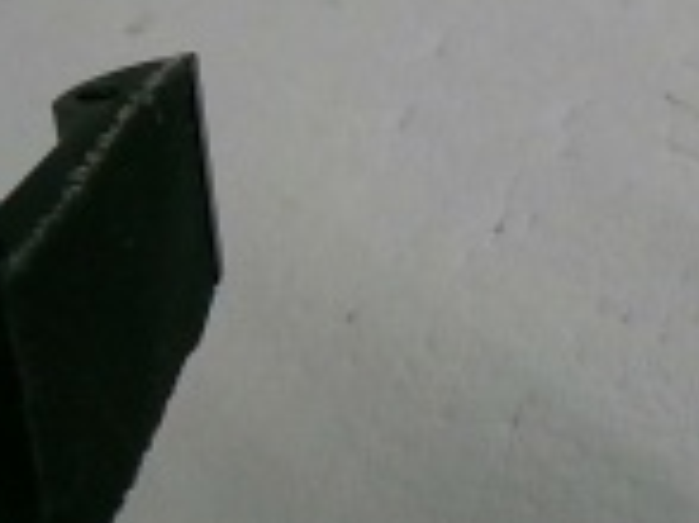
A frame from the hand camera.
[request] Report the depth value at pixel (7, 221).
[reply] 8.0 cm.
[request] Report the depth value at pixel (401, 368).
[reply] 15.1 cm.
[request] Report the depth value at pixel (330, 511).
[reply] 14.0 cm.
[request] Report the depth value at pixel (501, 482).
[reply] 14.0 cm.
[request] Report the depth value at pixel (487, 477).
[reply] 14.1 cm.
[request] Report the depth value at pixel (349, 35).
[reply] 19.2 cm.
